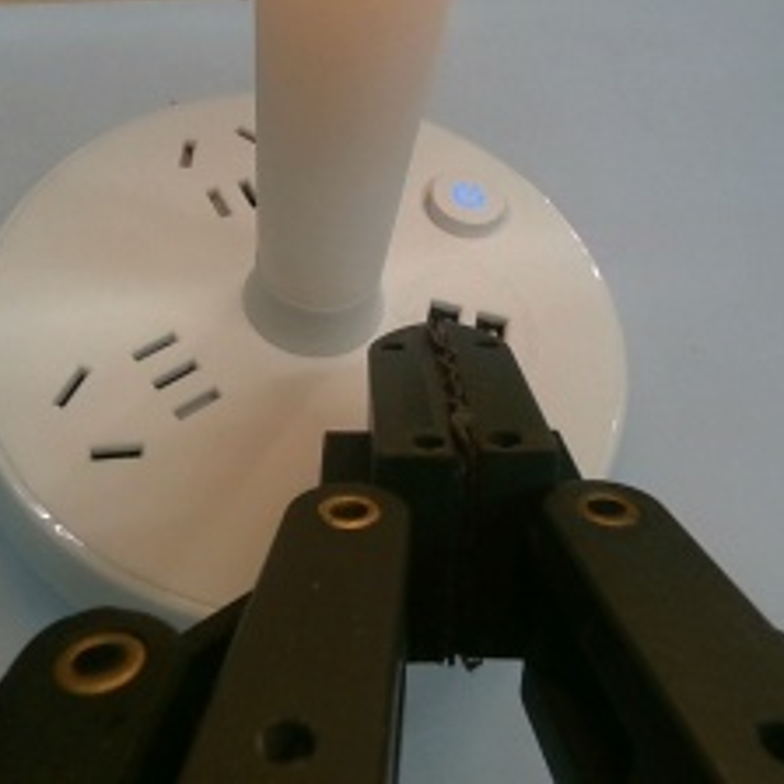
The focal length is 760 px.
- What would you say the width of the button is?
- 0.6 in
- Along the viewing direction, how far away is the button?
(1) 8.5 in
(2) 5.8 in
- (2) 5.8 in
